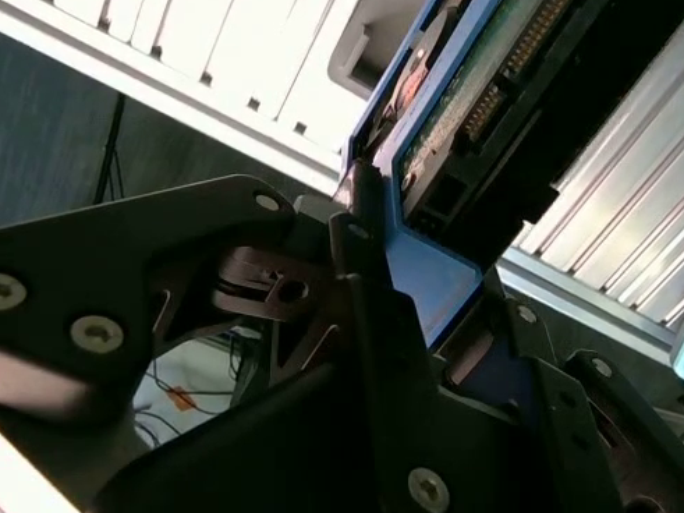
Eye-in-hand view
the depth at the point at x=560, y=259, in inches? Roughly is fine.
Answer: The camera is 19 in from the point at x=560, y=259.
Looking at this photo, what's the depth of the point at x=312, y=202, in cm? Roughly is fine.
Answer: 13 cm.
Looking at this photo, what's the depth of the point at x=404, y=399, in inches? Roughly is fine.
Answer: About 3 in from the camera.
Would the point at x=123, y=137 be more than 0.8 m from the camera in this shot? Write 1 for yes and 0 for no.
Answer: 1
